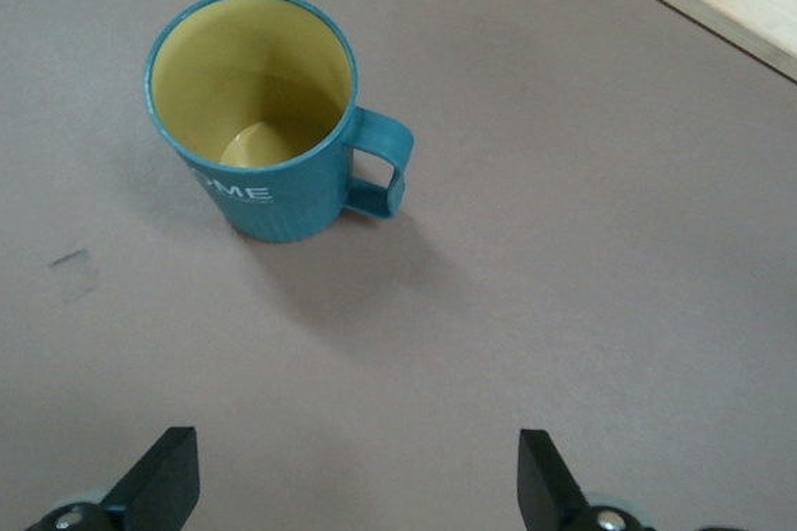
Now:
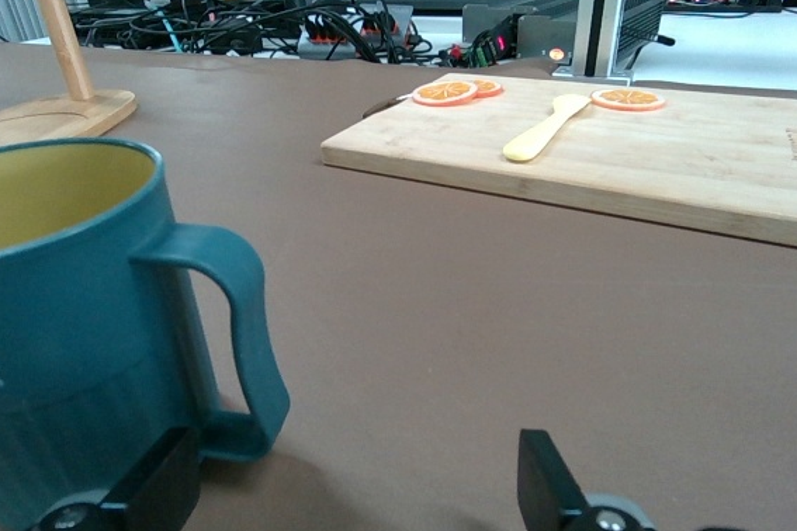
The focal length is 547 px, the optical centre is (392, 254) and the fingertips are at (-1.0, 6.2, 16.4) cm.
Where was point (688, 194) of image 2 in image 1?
[751, 14]
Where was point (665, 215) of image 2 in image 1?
[722, 28]
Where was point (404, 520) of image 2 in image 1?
[461, 260]
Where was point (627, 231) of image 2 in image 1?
[683, 37]
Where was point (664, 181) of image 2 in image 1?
out of view
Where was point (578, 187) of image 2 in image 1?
out of view
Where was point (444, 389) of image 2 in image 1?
[498, 176]
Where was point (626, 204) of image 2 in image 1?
[695, 7]
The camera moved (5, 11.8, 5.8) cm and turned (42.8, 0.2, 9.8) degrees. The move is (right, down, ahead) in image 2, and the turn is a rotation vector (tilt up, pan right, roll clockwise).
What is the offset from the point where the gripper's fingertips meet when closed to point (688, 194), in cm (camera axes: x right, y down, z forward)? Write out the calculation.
Same point in image 1: (751, 14)
Lens distortion: small
Without the rotation = (751, 14) rotated by (-42.8, -0.2, -9.8) degrees = (716, 386)
Disparity in y = 386 - 194 = 192 px
Pixels from centre = 386 - 254 = 132 px
Depth = (focal length * move down - pixels from centre * move ahead) / disparity = (547 * 11.8 - 132 * 5.8) / 192 = (6454.6 - 765.6) / 192 = 5689 / 192 = 29.6 cm
Right of the camera ~ 16.2 cm
Down from the camera ~ -3.3 cm
Offset = (right, down, depth) - fingertips = (16.2, -3.3, 29.6) - (-1.0, 6.2, 16.4) = (17.2, -9.5, 13.2) cm
Is that point where the fingertips would close? no
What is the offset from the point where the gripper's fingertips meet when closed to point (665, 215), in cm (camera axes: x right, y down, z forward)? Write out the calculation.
Same point in image 1: (722, 28)
Lens distortion: small
Without the rotation = (722, 28) rotated by (-42.8, -0.2, -9.8) degrees = (698, 403)
Disparity in y = 403 - 215 = 188 px
Pixels from centre = 403 - 254 = 149 px
Depth = (focal length * move down - pixels from centre * move ahead) / disparity = (547 * 11.8 - 149 * 5.8) / 188 = (6454.6 - 864.2) / 188 = 5590.4 / 188 = 29.7 cm
Right of the camera ~ 15.0 cm
Down from the camera ~ -2.1 cm
Offset = (right, down, depth) - fingertips = (15.0, -2.1, 29.7) - (-1.0, 6.2, 16.4) = (16.0, -8.3, 13.3) cm
Is that point where the fingertips would close? no
